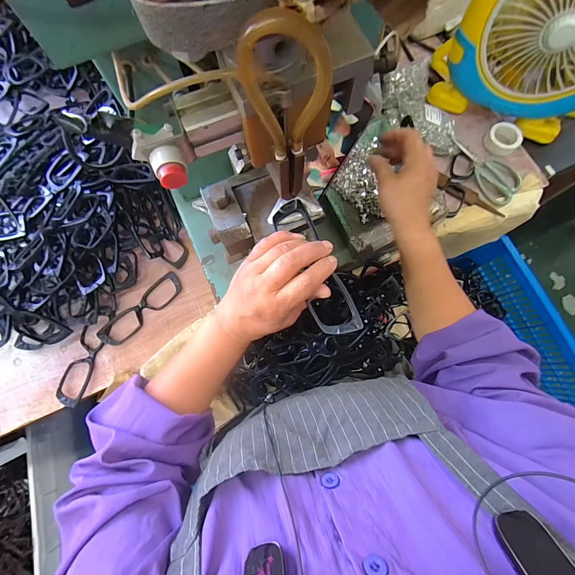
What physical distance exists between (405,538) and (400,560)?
1.3 cm

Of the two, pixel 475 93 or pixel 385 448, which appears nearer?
pixel 385 448

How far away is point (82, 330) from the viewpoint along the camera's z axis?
46.3 centimetres

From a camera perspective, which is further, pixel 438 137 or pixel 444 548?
pixel 438 137

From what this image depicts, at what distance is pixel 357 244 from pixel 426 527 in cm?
31.4

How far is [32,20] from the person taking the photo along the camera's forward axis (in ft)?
0.561

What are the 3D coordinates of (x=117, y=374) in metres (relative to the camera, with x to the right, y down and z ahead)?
(-0.248, 0.127, 0.440)

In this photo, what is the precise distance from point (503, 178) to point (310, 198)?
1.330 feet

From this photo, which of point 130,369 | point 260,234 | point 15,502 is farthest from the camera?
point 15,502

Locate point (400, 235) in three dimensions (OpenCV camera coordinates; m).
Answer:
(0.133, -0.061, 0.357)

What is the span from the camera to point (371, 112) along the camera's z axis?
386 millimetres

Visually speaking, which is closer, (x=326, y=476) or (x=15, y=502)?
(x=326, y=476)

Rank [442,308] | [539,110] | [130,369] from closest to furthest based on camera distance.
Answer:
[442,308]
[130,369]
[539,110]

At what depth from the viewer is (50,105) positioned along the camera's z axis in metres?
0.543

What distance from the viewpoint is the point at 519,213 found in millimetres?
517

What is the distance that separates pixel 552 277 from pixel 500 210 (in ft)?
3.750

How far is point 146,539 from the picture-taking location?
0.732 feet

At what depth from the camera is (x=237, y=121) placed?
0.207 m

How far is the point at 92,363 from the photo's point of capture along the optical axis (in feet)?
1.487

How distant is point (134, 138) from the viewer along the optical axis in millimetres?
193

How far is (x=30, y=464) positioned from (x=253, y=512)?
0.939 m

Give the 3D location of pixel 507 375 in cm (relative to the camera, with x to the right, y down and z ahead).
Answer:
(21.3, 8.6, 29.2)

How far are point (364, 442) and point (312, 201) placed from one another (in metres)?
0.226
